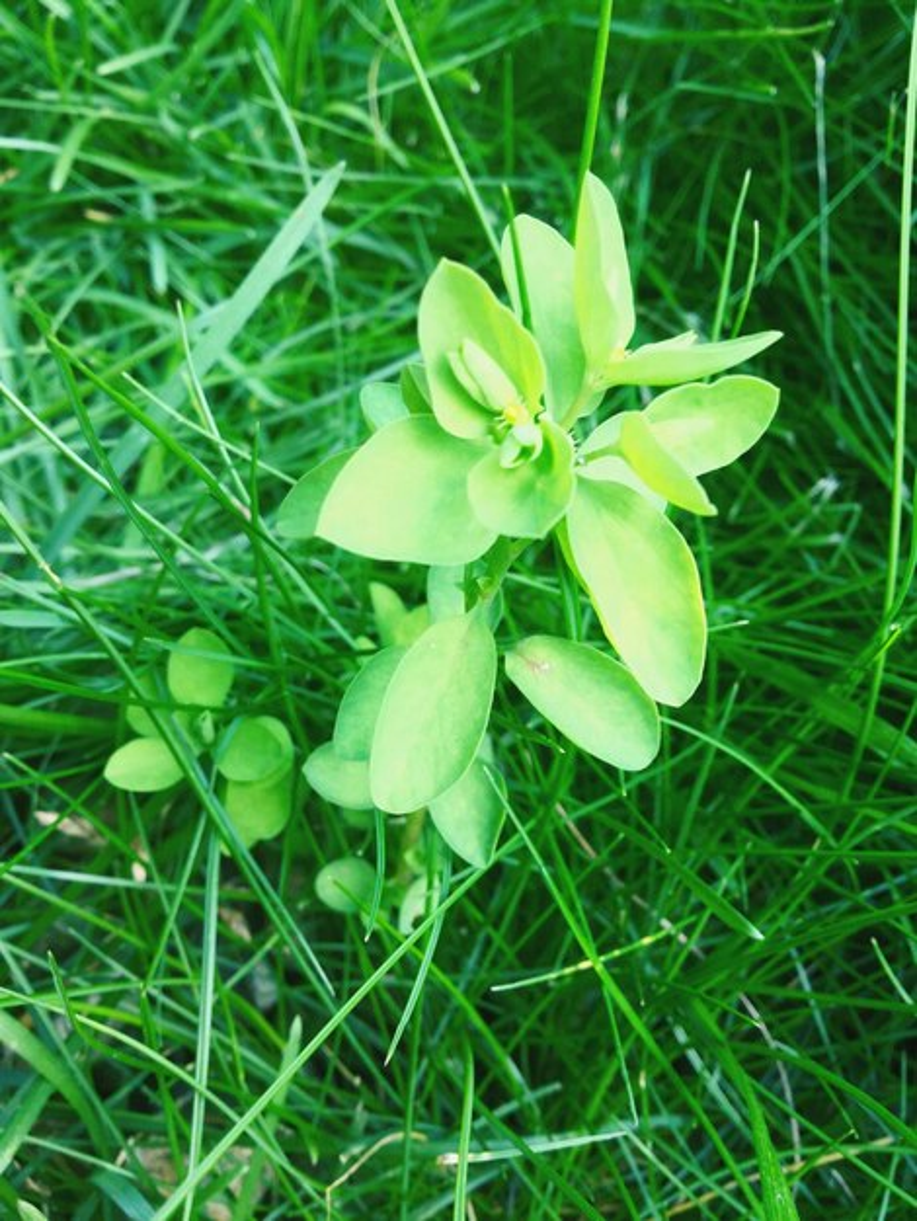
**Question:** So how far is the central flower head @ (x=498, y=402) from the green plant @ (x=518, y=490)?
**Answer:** 0.009 meters or so.

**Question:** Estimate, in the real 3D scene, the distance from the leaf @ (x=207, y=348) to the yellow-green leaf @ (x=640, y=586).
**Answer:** Estimated: 0.091 meters.

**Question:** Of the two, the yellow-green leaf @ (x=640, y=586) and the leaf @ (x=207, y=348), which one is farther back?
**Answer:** I'd go with the leaf.

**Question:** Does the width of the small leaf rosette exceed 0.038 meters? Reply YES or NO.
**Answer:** NO.

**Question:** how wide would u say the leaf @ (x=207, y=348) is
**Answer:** roughly 0.004 meters

